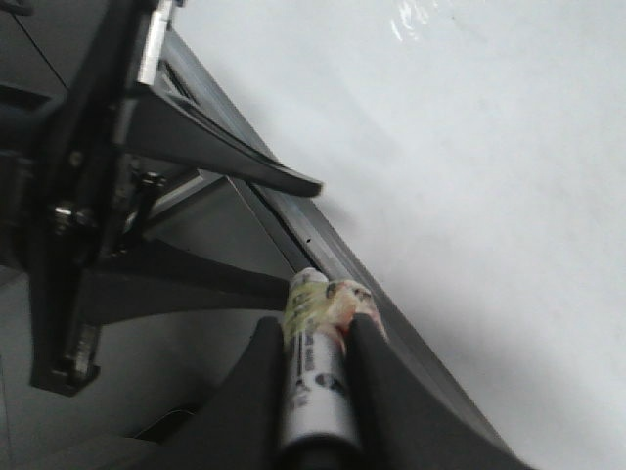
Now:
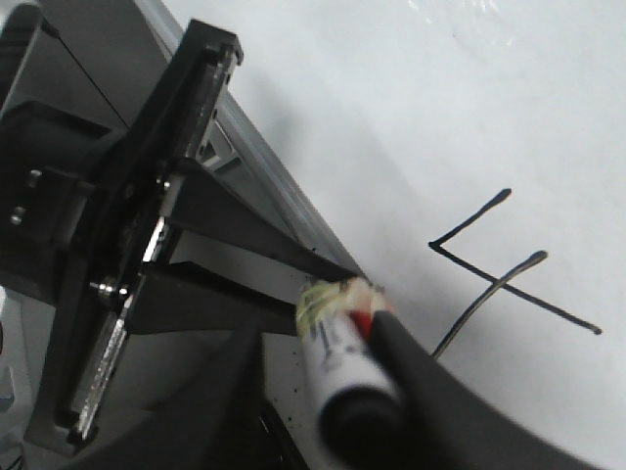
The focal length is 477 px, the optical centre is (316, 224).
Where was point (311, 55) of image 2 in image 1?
[309, 45]
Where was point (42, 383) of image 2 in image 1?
moved
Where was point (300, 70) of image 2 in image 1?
[298, 61]
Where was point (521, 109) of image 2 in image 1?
[522, 84]
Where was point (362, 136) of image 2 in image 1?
[361, 122]
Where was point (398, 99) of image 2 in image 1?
[398, 83]
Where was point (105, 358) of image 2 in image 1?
moved
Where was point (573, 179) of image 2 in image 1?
[576, 151]
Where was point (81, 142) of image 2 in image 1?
moved
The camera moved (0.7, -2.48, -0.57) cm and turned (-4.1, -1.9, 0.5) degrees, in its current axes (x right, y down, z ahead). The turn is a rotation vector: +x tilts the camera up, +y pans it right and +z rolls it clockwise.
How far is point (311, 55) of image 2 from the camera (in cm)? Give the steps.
Match in image 1: (309, 45)
Lens distortion: small
Without the rotation = (309, 45) rotated by (4.1, 1.9, -0.5) degrees = (323, 5)
Shift in y = 5 − 55 = -50 px
Pixels from centre = 5 − 224 = -219 px
Depth = (focal length × move down − pixels from centre × move ahead) ÷ shift = (477 × (-2.48) − (-219) × (-0.57)) ÷ (-50) = (-1182.96 − 124.83) ÷ (-50) = -1307.79 ÷ (-50) = 26.2 cm
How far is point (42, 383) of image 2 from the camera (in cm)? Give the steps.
Match in image 1: it moved, so can't triangulate
Depth by eye ≈ 16.4 cm
